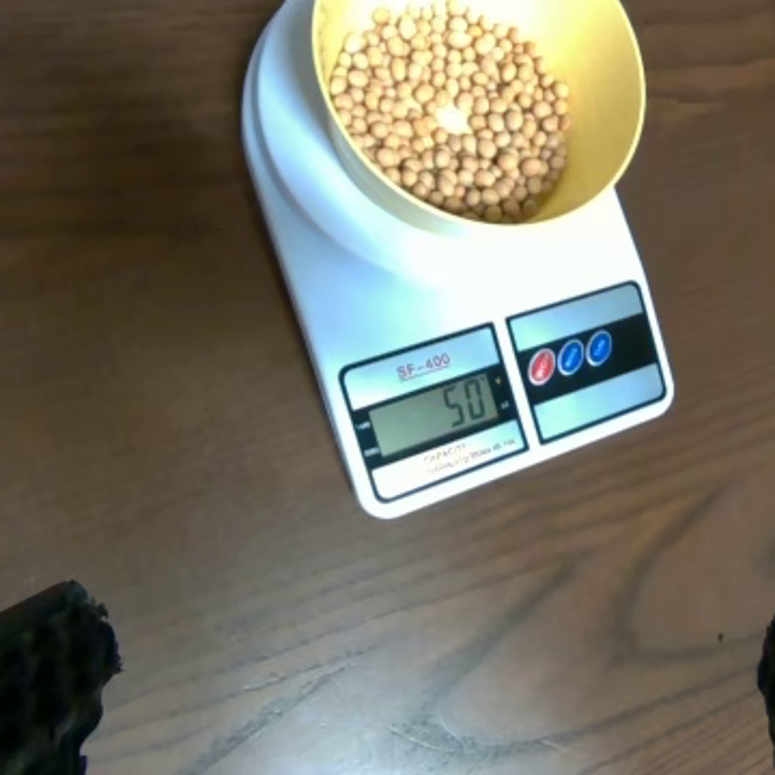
- Along the approach direction, how far is the scale located at (481, 291) past the fingertips? A rough figure will do.
- Looking down the gripper's axis, the fingertips are behind the scale located at (481, 291) by 20 cm.
- Is the gripper's aim off the scale located at (481, 291) by no more than 1 cm? Yes or no?
- no
